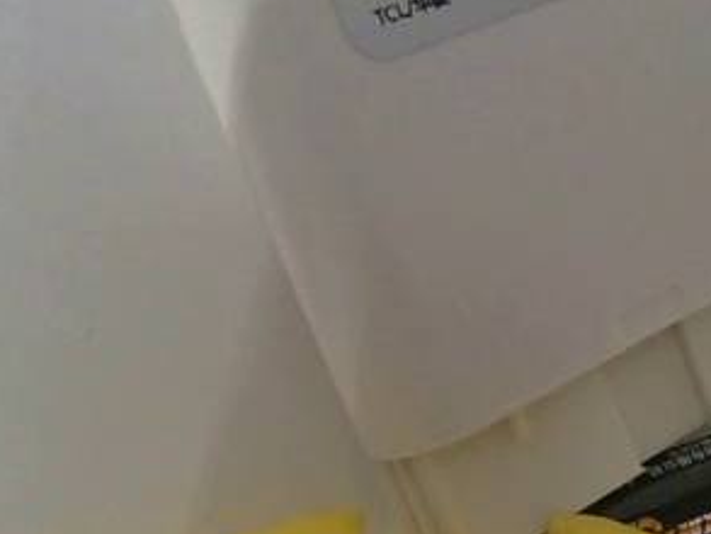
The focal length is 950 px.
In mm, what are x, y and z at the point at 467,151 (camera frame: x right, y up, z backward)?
(10, 10, -82)

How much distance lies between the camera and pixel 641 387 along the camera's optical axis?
0.294 ft

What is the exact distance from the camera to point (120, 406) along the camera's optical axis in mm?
90

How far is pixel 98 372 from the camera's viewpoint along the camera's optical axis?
90 mm

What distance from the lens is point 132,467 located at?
90 mm

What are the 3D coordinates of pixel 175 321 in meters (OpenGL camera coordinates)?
(-0.017, -0.005, -0.092)

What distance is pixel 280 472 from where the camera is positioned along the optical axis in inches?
3.70

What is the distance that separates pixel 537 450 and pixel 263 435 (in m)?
0.027

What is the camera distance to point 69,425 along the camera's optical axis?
0.292 feet

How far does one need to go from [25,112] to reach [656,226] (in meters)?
0.059

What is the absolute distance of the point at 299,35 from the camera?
0.079 metres

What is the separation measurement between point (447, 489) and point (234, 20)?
44mm

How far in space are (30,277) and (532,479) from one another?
1.93 inches

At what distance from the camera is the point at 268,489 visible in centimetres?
9.3

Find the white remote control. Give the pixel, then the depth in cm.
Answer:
(501, 173), 8.3 cm
